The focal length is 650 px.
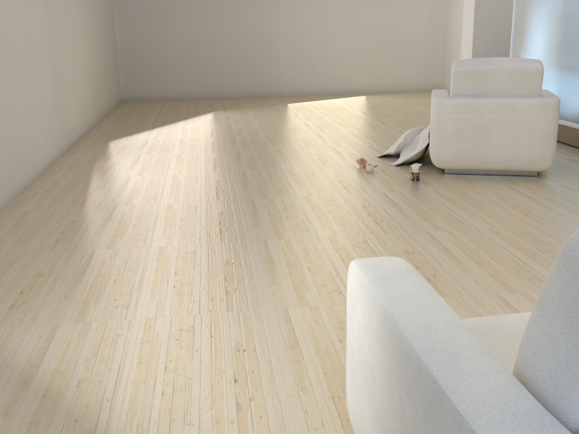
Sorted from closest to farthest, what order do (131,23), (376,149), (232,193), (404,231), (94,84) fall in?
(404,231) < (232,193) < (376,149) < (94,84) < (131,23)

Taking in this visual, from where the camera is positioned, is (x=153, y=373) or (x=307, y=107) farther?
(x=307, y=107)

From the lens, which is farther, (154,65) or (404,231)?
(154,65)

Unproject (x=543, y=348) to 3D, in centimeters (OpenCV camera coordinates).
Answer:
(37, 19, 96)

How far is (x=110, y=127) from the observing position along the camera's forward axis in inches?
307

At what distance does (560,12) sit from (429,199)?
303cm

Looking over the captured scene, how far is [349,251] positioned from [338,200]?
1.01 meters

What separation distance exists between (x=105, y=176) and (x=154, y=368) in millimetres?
3204

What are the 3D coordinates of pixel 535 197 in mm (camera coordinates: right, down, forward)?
(1602, -125, 4270)

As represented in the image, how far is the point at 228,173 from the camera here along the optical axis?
16.9ft

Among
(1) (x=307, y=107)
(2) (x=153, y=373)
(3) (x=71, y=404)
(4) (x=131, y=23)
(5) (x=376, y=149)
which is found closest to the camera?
(3) (x=71, y=404)

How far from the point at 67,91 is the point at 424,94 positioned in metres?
6.18

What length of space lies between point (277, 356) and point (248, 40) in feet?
29.6

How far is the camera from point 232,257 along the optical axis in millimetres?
3260

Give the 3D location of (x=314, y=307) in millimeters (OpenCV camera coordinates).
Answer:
(102, 369, 2662)

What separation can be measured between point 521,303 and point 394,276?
56.9 inches

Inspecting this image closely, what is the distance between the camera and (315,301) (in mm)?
2719

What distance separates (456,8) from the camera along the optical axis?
1037cm

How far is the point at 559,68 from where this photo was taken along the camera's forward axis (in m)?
6.18

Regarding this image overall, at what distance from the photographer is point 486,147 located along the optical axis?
4772mm

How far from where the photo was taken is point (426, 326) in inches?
46.7

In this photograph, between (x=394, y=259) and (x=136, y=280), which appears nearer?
(x=394, y=259)

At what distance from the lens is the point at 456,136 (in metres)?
4.80
